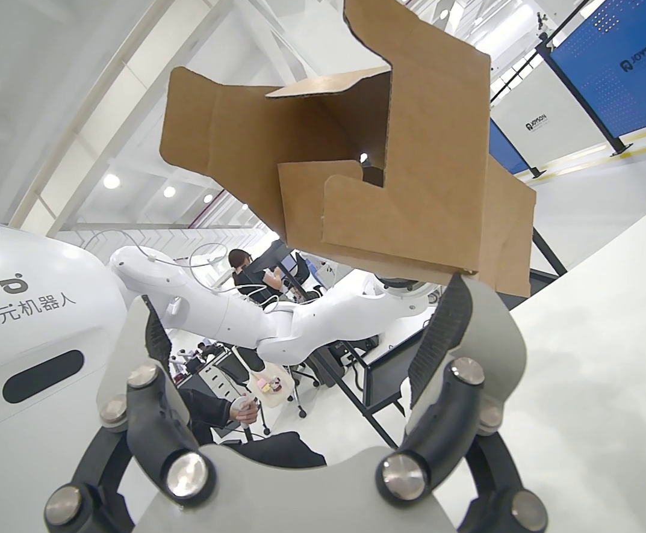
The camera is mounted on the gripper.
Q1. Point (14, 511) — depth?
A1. Roughly 186 millimetres.

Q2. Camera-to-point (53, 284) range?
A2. Roughly 247 millimetres.

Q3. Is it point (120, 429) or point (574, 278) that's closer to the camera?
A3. Point (120, 429).

